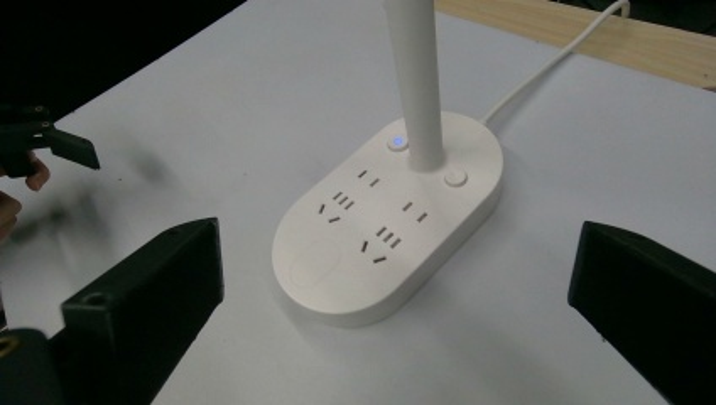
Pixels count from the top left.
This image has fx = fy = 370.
Operator: Could you check which is nearer to the camera, pixel (426, 341) or pixel (519, 98)?
Robot: pixel (426, 341)
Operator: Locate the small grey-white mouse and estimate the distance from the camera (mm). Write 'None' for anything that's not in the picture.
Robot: None
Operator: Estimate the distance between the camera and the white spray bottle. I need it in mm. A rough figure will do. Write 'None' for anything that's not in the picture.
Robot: None
Operator: Determine whether pixel (487, 385) or the lit blue button is closer to the camera. Write 'None' for anything that's not in the picture.
Robot: pixel (487, 385)
Operator: Please report the distance between the lens and pixel (265, 213). I need it in mm. A rough figure will do.
Robot: 304
